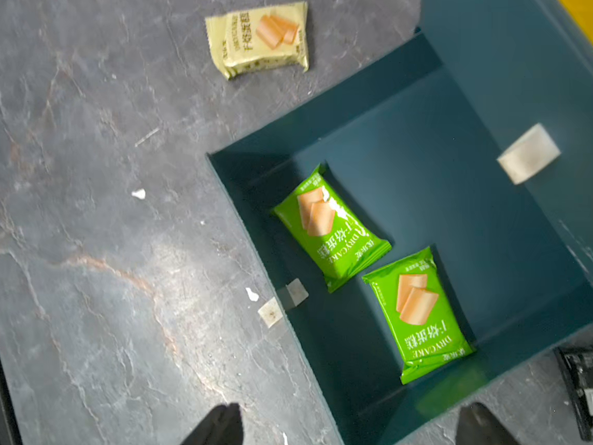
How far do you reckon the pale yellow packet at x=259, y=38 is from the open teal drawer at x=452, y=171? 18 cm.
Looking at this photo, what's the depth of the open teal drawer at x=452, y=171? 24 cm.
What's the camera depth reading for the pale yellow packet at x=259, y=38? 28 cm.
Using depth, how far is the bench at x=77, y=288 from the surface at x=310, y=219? 19 cm.
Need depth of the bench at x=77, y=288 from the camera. 29 cm.
